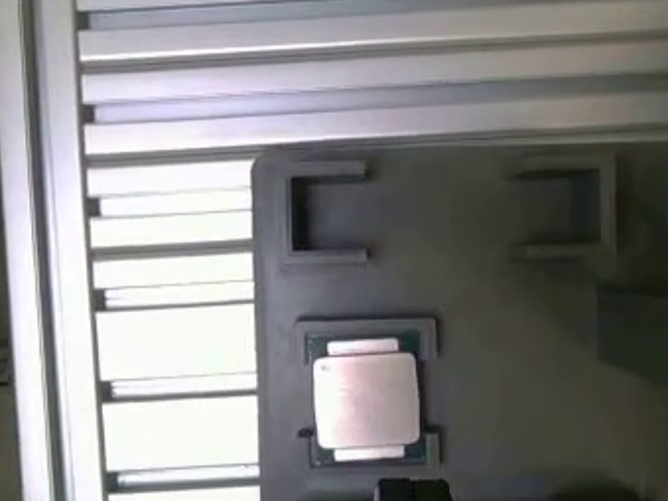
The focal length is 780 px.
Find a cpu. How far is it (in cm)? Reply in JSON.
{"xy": [367, 401], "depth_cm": 30.3}
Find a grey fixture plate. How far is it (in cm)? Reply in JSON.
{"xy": [649, 375], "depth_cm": 26.0}
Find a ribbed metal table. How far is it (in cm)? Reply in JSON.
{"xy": [434, 0], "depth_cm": 32.3}
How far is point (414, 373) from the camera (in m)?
0.305
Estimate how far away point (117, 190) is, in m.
0.323
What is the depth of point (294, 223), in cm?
29.3
